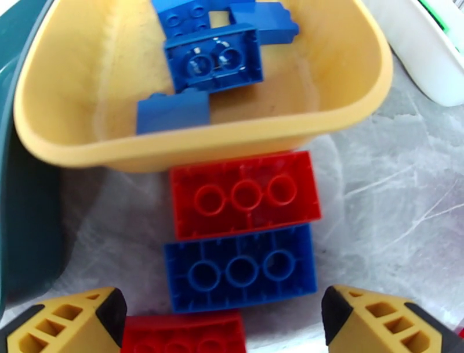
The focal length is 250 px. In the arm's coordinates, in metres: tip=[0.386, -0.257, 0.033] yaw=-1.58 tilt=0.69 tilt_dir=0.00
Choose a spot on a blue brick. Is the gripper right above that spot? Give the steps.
Blue brick: pixel (240, 268)
Where the gripper would land: (230, 297)
Offset right in the picture ~ 0.004 m
Offset up in the picture ~ 0.013 m
Picture right, in the arm's axes = (cos(yaw), sin(yaw)) = (cos(-1.58), sin(-1.58)) = (-0.009, -1.000)
Picture up, in the arm's axes = (-sin(yaw), cos(yaw)) = (1.000, -0.009)
Move = offset right * picture right + offset up * picture up = 0.004 * (-0.009, -1.000) + 0.013 * (1.000, -0.009) = (0.013, -0.004) m
Goal = tip + move = (0.386, -0.257) + (0.013, -0.004) = (0.399, -0.261) m
Length of the move = sqrt(0.013**2 + (-0.004)**2) = 0.014 m
Lined up (within 0.02 m)? 0.014 < 0.02, so yes
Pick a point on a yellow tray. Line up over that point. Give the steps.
Yellow tray: pixel (203, 148)
Where the gripper would land: (230, 297)
Offset right in the picture ~ -0.008 m
Offset up in the picture ~ 0.051 m
Picture right, in the arm's axes = (cos(yaw), sin(yaw)) = (cos(-1.58), sin(-1.58)) = (-0.009, -1.000)
Picture up, in the arm's axes = (-sin(yaw), cos(yaw)) = (1.000, -0.009)
Move = offset right * picture right + offset up * picture up = -0.008 * (-0.009, -1.000) + 0.051 * (1.000, -0.009) = (0.051, 0.008) m
Goal = tip + move = (0.386, -0.257) + (0.051, 0.008) = (0.437, -0.249) m
Length of the move = sqrt(0.051**2 + 0.008**2) = 0.052 m
Lined up to begin with (within 0.02 m)? 0.052 >= 0.02, so no
